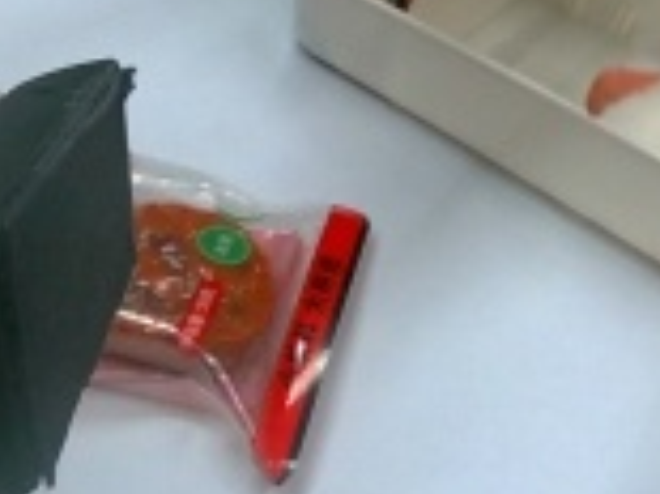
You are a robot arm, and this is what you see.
<question>For the log: distance between the spot at pixel x=308, y=287 and the small red sachet at pixel x=223, y=300?
A) 5.4 cm
B) 1.9 cm
C) 3.2 cm
D) 1.1 cm</question>
<answer>C)</answer>
<question>Give the depth of the spot at pixel x=6, y=321 relative to the camera.
A) 3.6 cm
B) 7.6 cm</question>
<answer>B)</answer>
<question>Guess how far the small red sachet at pixel x=223, y=300 is from the lens.
A) 41.8 cm
B) 28.0 cm</question>
<answer>B)</answer>
